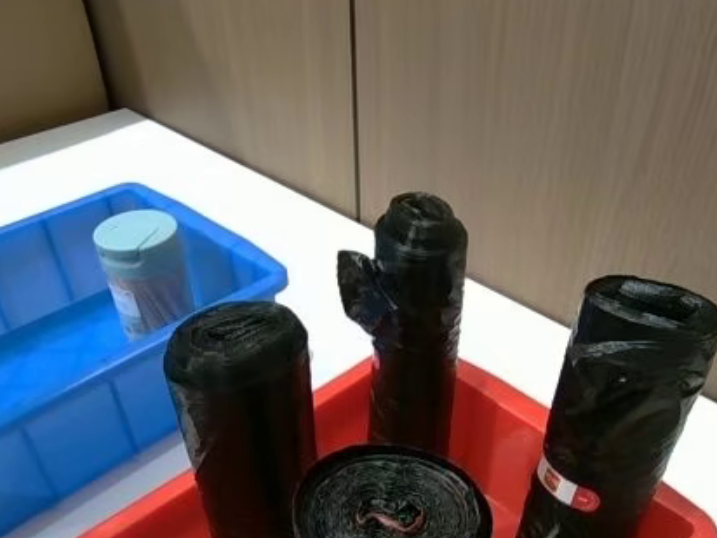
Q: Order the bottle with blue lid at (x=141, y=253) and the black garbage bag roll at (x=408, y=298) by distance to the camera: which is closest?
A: The black garbage bag roll, I think.
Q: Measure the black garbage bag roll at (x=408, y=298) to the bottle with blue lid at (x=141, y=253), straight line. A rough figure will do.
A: Close to 20 cm.
